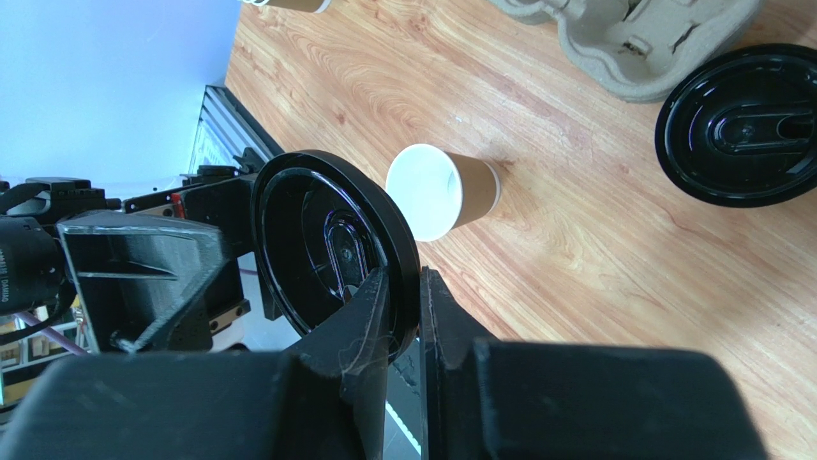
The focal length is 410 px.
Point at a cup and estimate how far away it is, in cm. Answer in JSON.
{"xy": [443, 189], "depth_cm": 36.8}
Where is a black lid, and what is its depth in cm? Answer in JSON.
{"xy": [736, 131], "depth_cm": 24.6}
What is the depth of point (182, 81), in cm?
81.0
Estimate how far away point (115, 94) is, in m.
0.76
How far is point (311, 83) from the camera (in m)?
0.62
